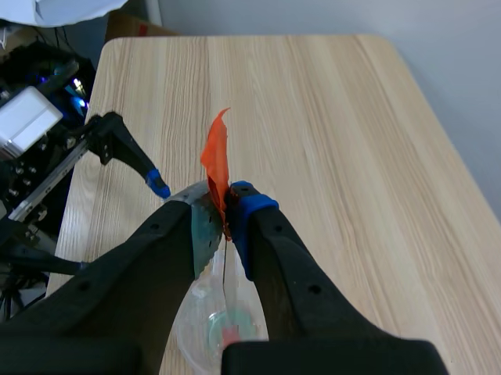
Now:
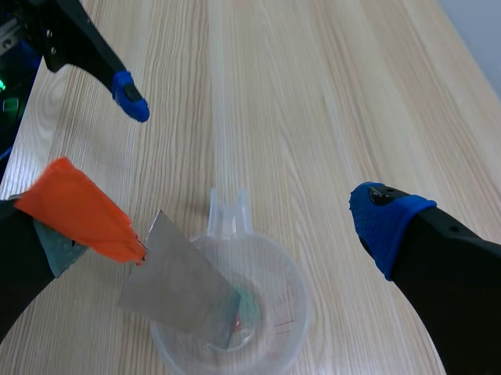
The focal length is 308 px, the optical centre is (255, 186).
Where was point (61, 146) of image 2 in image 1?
[101, 203]
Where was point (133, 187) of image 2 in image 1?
hidden
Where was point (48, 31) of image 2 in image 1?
[105, 146]
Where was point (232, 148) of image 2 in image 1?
hidden
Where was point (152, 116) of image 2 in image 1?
[169, 178]
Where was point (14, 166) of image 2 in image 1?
[67, 221]
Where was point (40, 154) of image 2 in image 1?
[86, 211]
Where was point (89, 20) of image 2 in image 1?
[132, 138]
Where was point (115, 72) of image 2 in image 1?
[149, 170]
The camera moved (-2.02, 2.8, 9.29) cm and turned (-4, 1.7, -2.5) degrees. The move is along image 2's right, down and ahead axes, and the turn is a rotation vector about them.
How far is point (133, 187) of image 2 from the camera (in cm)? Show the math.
Match in image 1: hidden, so can't triangulate
Depth by eye ≈ 30.0 cm
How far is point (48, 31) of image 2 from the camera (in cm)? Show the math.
Match in image 1: (105, 146)
Lens distortion: small
Corrected for the turn = (105, 146) rotated by (4, -1.7, 2.5) degrees = (94, 116)
Parallax in y = 116 − 31 = 85 px
Pixels from centre = 116 − 186 = -70 px
Depth = (focal length × move down − pixels from centre × move ahead) / parallax = (308 × 2.8 − (-70) × 9.29) / 85 = (862.4 − (-650.3)) / 85 = 1512.7 / 85 = 17.8 cm
